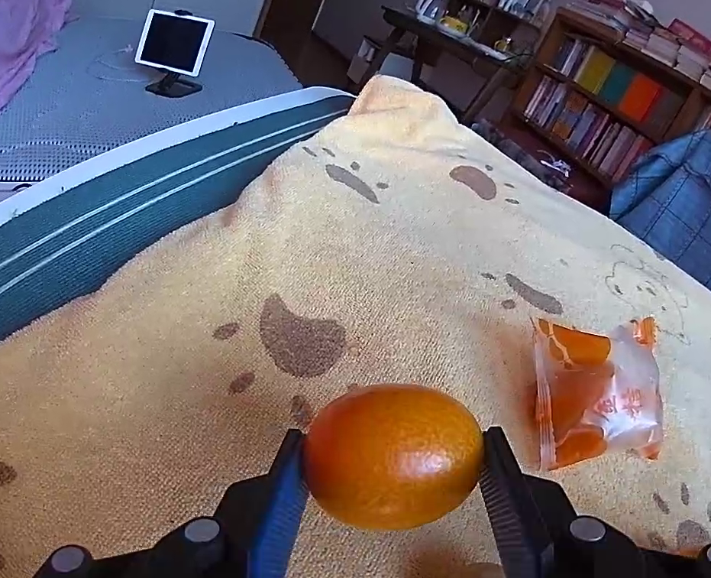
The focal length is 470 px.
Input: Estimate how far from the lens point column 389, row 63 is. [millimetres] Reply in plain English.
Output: Point column 389, row 63 lies at roughly 2916mm from the camera.
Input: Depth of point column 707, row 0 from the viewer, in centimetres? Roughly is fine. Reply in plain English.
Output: Point column 707, row 0 lies at roughly 124cm from the camera.
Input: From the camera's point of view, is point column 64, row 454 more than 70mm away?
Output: Yes
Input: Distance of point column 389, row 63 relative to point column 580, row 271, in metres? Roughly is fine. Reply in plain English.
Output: Between point column 580, row 271 and point column 389, row 63, the distance is 2.98m.
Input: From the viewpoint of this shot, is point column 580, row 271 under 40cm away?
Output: Yes
